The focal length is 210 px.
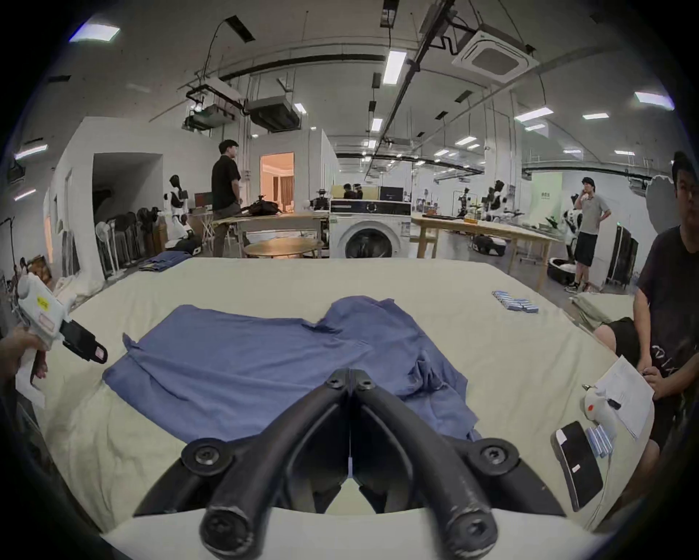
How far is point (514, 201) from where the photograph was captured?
469.8 cm

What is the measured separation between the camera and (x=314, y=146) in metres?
5.348

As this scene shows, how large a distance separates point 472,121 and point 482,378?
8652 millimetres

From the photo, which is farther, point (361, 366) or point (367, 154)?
point (367, 154)

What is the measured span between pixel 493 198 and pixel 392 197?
4618 mm

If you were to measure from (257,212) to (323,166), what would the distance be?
5.272 m

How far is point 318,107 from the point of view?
636.6 cm

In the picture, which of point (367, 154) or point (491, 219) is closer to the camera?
point (491, 219)

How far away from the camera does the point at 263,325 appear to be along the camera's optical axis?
0.424 meters

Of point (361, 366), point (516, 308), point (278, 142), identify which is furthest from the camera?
point (278, 142)

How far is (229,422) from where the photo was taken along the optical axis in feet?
0.691

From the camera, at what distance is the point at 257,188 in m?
5.735

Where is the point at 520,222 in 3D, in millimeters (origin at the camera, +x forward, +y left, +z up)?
(3397, -3750, 1251)

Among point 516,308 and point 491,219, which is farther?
point 491,219

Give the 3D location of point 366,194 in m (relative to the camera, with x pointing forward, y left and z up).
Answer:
(7.478, -0.638, 3.275)

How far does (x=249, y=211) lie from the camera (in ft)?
5.134

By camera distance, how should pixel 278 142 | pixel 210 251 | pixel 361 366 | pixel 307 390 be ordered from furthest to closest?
pixel 278 142 > pixel 210 251 > pixel 361 366 > pixel 307 390

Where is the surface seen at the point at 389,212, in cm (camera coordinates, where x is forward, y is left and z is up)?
(137.7, -27.9, 46.9)

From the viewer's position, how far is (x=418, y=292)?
63.6cm

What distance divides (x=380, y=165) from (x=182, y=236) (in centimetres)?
725.8

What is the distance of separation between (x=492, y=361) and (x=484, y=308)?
0.245 meters

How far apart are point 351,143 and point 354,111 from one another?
1.387m

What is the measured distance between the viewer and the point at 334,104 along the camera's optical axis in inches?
247.48
